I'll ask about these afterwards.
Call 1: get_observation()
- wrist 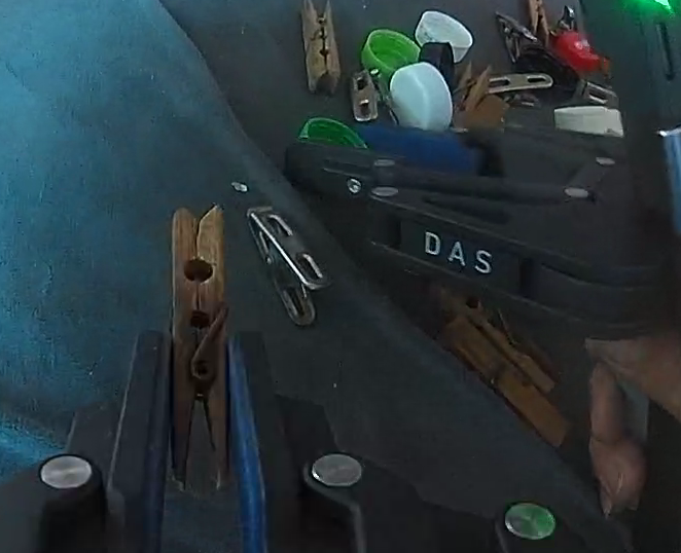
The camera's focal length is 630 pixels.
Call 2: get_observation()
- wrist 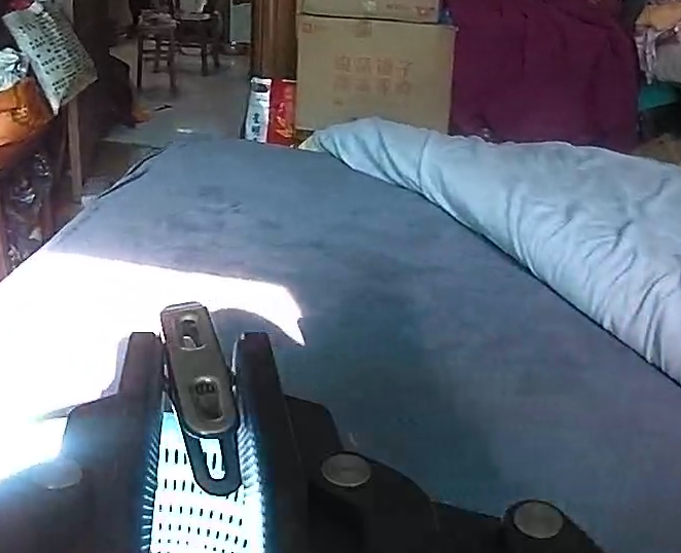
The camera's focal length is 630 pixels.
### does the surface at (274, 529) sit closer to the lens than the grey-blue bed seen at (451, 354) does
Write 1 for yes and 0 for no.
1

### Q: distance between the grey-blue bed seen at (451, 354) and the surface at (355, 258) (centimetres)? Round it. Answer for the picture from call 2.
Roughly 25 centimeters in a straight line.

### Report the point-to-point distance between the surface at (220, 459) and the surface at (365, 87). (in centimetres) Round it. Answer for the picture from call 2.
They're about 163 centimeters apart.

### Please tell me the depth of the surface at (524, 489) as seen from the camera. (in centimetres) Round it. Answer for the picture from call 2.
Approximately 56 centimeters.

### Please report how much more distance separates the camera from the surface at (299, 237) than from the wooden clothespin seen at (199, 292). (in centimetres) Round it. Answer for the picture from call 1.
My estimate is 9 centimeters.

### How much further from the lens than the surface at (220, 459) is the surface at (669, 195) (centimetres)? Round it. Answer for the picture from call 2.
99 centimeters behind.

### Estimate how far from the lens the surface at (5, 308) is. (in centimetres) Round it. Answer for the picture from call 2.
Estimated at 69 centimeters.

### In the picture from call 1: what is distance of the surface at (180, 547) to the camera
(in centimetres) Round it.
15 centimeters, roughly.

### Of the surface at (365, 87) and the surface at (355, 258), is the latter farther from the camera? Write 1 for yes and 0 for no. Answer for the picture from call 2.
0

